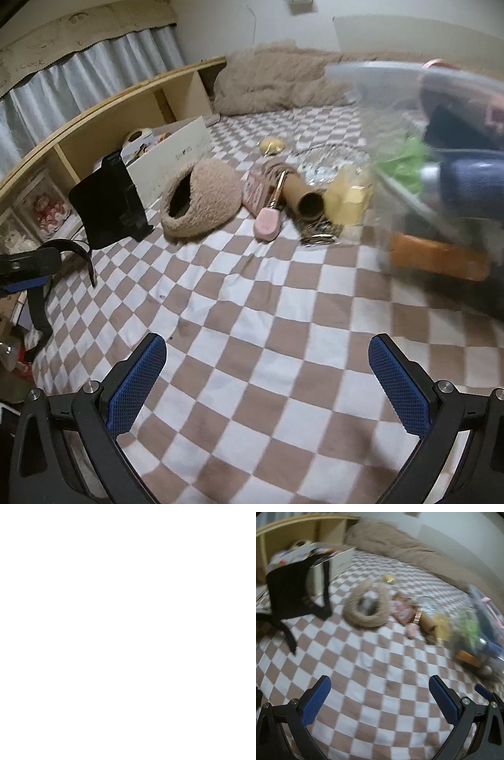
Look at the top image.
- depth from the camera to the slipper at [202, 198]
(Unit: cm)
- 36.3 cm
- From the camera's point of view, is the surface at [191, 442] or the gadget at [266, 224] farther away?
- the gadget at [266, 224]
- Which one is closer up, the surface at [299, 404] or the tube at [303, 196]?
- the surface at [299, 404]
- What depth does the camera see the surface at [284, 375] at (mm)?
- 190 mm
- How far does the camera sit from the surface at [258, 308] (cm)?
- 25.1 cm
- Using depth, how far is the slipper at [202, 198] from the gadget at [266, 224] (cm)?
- 11.3 cm
